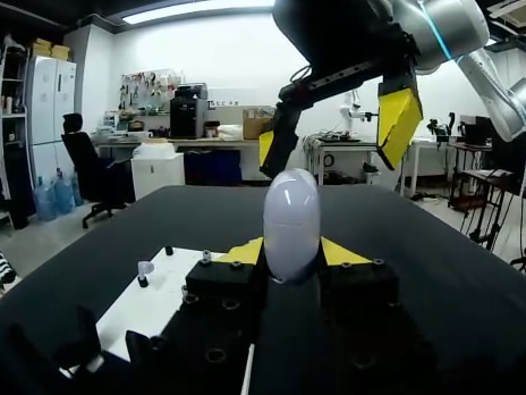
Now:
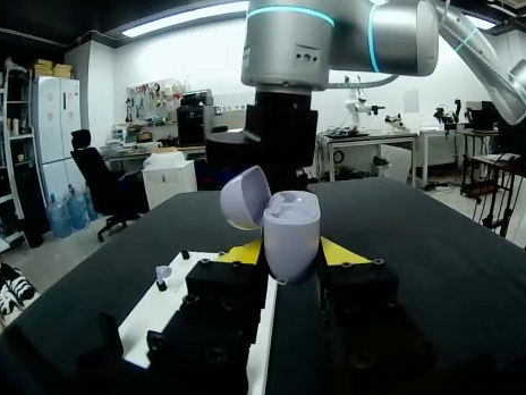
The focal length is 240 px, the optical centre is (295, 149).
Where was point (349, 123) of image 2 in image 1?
[342, 127]
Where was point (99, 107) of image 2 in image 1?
[93, 92]
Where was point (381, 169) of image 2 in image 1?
[370, 176]
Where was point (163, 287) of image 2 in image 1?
[145, 284]
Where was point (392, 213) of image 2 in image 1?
[382, 222]
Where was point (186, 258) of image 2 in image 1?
[170, 254]
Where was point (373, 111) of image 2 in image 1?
[366, 118]
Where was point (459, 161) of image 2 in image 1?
[449, 174]
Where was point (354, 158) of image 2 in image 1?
[343, 163]
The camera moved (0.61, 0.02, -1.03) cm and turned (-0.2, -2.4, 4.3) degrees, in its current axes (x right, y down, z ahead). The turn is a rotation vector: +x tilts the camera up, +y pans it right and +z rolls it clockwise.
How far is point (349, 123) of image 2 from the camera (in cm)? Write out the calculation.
In image 1: (342, 127)
Lens distortion: small
With the camera's turn undone = (342, 127) rotated by (0.2, 2.4, -4.3) degrees = (351, 122)
Disparity in x = 351 − 349 = 2 px, too small to triangulate
Depth ≈ 307.7 cm
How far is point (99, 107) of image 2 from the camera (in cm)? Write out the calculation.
In image 1: (93, 92)
Lens distortion: too large to triangulate
Depth ≈ 265.4 cm
